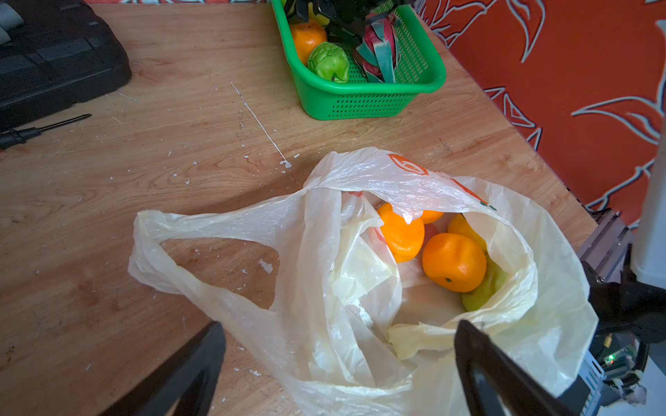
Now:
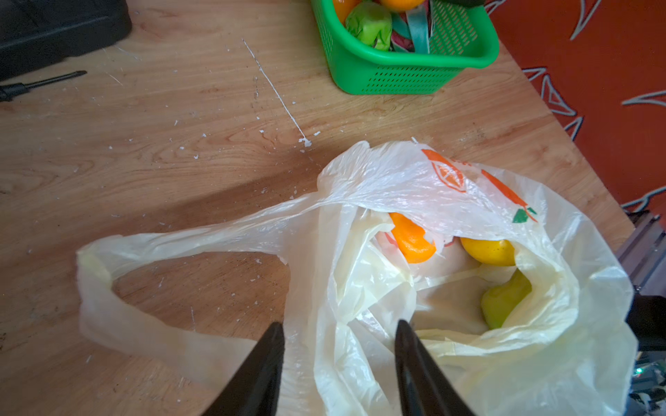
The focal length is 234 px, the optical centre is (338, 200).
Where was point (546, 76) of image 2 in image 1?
[506, 94]
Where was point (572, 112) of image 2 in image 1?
[532, 124]
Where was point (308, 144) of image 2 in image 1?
[289, 165]
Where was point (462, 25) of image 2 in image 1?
[415, 57]
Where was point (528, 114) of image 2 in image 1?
[491, 128]
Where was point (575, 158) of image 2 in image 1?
[536, 165]
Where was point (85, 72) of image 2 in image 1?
[90, 115]
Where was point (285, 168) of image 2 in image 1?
[268, 187]
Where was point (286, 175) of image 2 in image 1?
[269, 194]
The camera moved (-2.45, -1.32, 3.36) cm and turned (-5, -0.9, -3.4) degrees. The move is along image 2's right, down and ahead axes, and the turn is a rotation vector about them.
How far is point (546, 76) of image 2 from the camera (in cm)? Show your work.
Match in image 1: (506, 94)
Lens distortion: small, but non-square pixels can throw off triangulation
Depth by eye ≈ 55.8 cm
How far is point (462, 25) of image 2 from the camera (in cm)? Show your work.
Match in image 1: (415, 57)
Lens distortion: small, but non-square pixels can throw off triangulation
Depth by eye ≈ 37.4 cm
